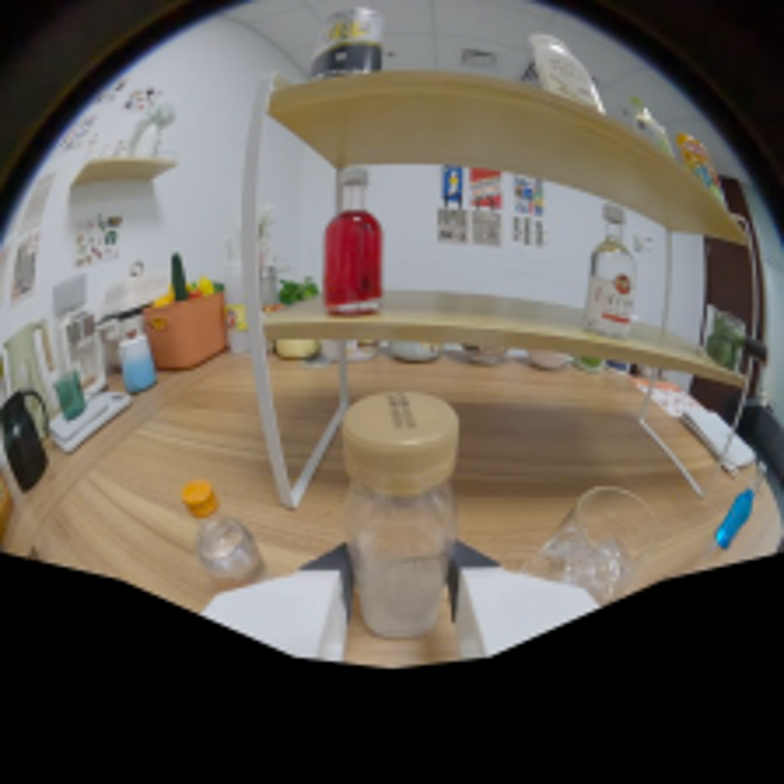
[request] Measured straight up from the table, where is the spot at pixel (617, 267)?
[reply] 0.210 m
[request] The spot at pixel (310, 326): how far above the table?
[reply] 0.157 m
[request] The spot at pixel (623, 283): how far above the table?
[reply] 0.200 m
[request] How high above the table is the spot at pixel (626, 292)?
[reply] 0.195 m
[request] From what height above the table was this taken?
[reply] 0.193 m
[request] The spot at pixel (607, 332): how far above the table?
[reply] 0.164 m
